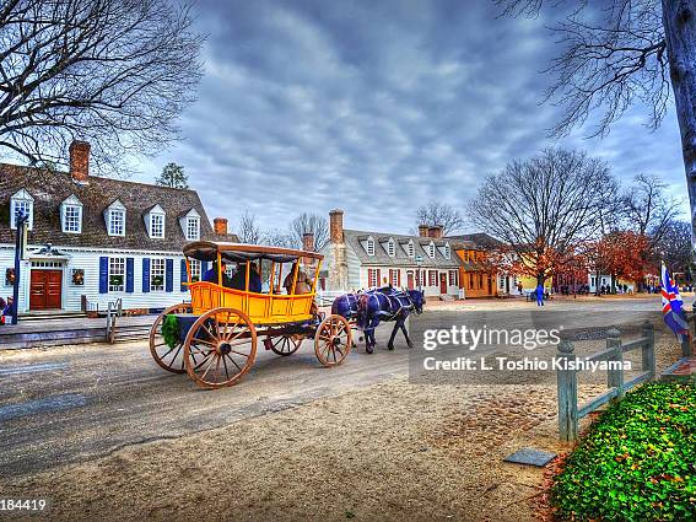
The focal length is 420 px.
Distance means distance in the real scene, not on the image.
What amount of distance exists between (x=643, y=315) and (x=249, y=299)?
22.7 m

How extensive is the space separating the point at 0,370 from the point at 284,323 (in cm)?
640

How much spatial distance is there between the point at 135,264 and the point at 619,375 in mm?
23340

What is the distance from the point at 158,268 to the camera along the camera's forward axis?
2401 cm

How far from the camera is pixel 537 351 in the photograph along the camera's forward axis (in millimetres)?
11391

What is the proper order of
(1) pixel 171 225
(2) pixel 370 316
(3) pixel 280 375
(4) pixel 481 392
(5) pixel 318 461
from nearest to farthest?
(5) pixel 318 461, (4) pixel 481 392, (3) pixel 280 375, (2) pixel 370 316, (1) pixel 171 225

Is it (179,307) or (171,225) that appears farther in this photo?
(171,225)

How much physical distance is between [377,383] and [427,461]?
3.42 meters

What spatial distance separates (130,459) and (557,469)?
14.5 ft

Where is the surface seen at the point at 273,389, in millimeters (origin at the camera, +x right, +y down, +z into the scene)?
(-1334, 2293, 7377)

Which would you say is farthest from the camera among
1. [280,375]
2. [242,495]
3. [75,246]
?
[75,246]

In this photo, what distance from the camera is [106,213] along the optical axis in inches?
914

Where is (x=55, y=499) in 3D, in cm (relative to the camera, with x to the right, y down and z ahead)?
(-258, 210, 363)

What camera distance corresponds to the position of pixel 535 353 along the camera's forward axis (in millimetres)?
11170

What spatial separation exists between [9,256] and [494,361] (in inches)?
859

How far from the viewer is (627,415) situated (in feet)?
17.1

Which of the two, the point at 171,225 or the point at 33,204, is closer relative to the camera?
the point at 33,204

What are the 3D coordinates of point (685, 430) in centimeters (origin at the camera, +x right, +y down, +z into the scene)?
(358, 180, 447)

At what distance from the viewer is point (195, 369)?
8.34 meters

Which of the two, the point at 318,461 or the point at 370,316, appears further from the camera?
the point at 370,316

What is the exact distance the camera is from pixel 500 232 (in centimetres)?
3861

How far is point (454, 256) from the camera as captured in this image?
47.8m

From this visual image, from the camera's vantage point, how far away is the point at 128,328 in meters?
14.5
